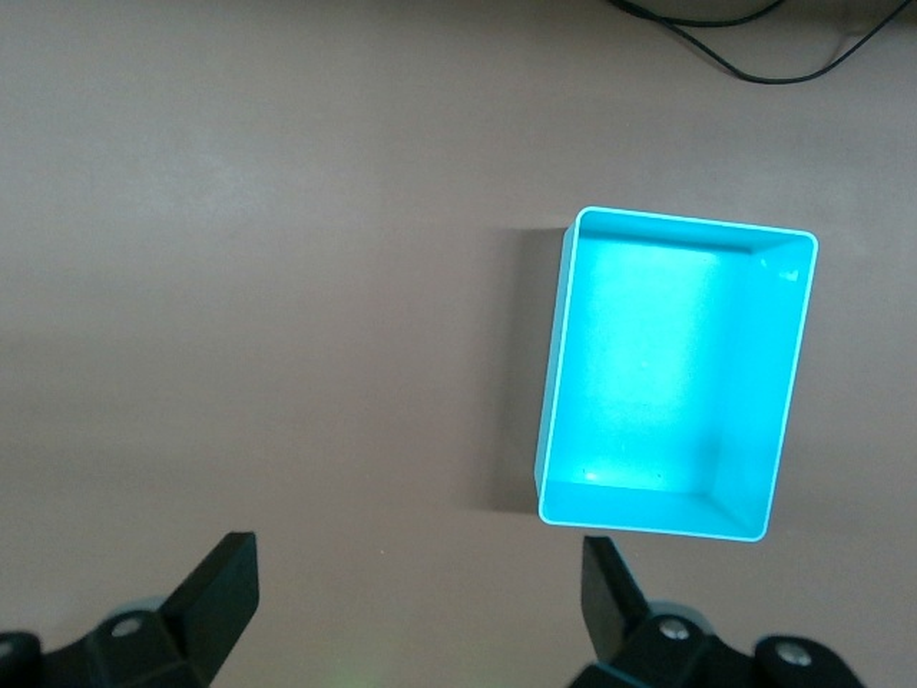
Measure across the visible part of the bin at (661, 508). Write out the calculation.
True size ≈ 32.4 cm
Edge pixels: (654, 531), (693, 220)
Apparent size = √((693 - 654)² + (531 - 220)²) = 313 px
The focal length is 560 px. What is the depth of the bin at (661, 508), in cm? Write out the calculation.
Distance = focal length · true size / apparent size = 560 · 32.4 / 313 = 58.0 cm
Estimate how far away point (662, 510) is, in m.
0.616
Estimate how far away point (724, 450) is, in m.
0.654
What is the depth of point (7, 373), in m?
0.638
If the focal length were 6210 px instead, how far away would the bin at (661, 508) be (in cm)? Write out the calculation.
Distance = focal length · true size / apparent size = 6210 · 32.4 / 313 = 642.8 cm
